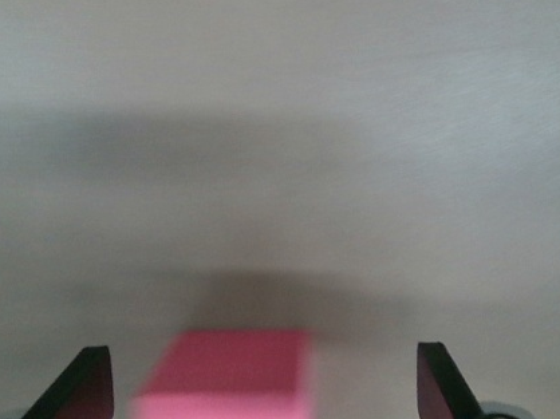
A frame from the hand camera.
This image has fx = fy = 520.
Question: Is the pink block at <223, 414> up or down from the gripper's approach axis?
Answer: Down.

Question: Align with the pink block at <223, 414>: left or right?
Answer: Left.

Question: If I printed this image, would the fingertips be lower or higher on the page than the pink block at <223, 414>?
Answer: Higher.

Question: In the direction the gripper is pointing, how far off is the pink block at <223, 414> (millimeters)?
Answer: 14 millimeters.

